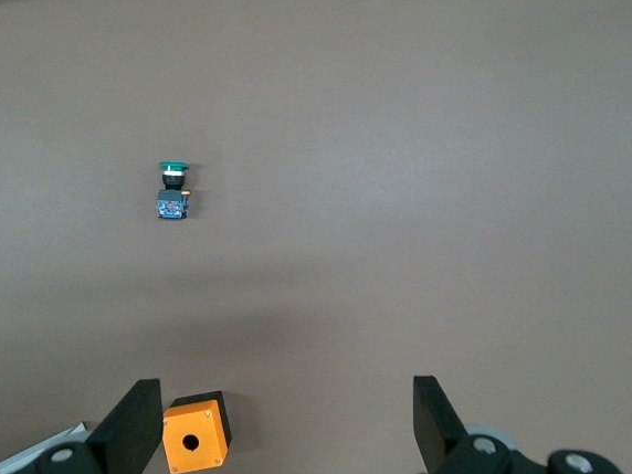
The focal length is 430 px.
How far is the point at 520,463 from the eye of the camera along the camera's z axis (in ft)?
0.344

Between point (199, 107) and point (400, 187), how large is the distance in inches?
12.15

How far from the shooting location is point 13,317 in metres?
0.627

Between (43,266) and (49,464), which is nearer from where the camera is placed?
(49,464)

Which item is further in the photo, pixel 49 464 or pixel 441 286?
pixel 441 286

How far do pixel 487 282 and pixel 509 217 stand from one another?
0.099 m

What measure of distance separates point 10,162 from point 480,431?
0.787 metres

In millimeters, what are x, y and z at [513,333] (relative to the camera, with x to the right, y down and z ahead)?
(287, 140, 620)

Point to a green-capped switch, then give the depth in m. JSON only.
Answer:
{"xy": [172, 190], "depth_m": 0.584}

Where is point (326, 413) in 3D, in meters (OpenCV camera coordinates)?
(0.015, 0.260, 0.631)

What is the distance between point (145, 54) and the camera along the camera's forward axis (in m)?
0.602

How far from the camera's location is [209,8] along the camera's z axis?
23.50 inches

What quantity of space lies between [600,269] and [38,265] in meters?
0.818

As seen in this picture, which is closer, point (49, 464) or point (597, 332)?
point (49, 464)

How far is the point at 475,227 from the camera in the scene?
0.612 meters

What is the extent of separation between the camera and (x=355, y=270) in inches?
24.32

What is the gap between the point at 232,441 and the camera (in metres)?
0.635

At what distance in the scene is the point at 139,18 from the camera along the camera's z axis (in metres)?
0.599
